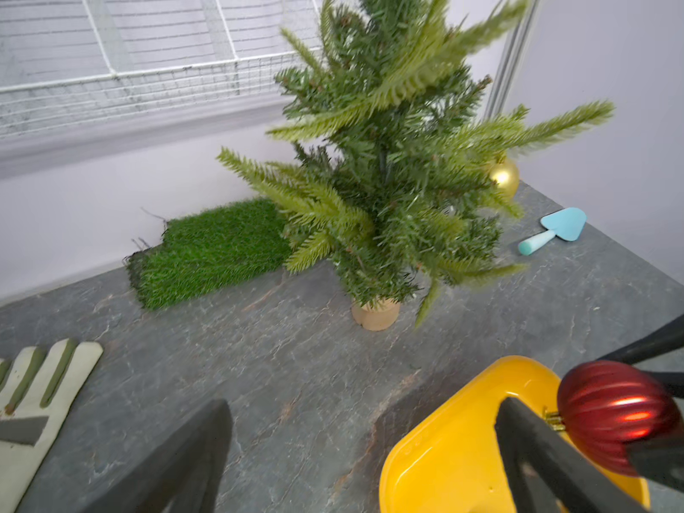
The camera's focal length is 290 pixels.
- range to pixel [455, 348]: 42.2 cm
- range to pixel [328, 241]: 27.5 cm
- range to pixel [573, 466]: 6.3 cm
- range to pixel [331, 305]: 47.9 cm
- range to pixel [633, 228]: 55.4 cm
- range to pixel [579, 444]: 14.3 cm
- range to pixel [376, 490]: 32.0 cm
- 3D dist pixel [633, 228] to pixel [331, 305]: 63.0 cm
